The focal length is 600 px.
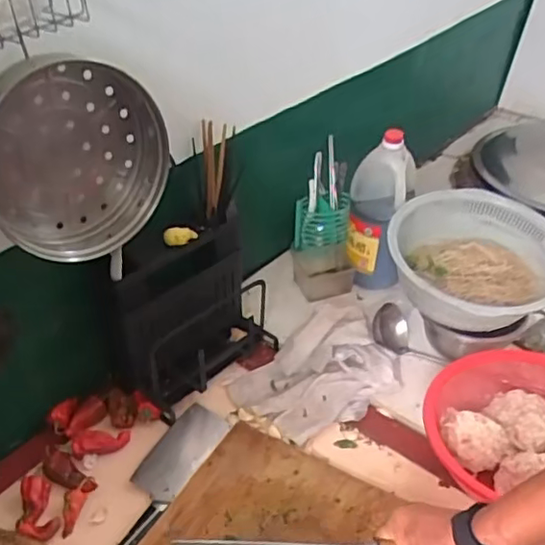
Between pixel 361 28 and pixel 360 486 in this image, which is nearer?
pixel 360 486

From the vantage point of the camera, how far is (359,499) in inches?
31.68

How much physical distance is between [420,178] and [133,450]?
1136 mm

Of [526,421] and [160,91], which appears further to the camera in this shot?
[160,91]

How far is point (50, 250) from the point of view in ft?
2.509

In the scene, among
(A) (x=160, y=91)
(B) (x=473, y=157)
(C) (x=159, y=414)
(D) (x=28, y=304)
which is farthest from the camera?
(B) (x=473, y=157)

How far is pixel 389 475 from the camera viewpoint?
2.833 feet

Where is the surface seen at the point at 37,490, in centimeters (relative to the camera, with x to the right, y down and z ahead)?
(-33.6, 31.2, 80.1)

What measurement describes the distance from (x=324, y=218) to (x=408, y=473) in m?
0.582

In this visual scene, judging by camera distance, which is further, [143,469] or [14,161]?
[143,469]

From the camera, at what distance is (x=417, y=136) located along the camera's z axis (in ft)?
5.591

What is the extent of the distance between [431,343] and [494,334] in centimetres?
13.0

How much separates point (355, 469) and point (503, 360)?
0.297 meters

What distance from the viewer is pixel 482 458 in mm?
841

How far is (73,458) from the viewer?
856 millimetres

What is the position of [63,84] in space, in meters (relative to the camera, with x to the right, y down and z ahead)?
(-0.244, -0.215, 0.721)

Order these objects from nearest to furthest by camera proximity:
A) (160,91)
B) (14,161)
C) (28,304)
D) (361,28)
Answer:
(14,161), (28,304), (160,91), (361,28)

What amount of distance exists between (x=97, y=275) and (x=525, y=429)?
62.7 cm

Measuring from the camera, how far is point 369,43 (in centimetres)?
132.0

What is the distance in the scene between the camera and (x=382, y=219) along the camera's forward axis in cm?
110.3

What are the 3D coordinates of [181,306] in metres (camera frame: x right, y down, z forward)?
(-0.149, 0.057, 0.963)

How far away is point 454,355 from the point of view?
3.415 feet

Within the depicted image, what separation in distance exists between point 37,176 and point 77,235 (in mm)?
91
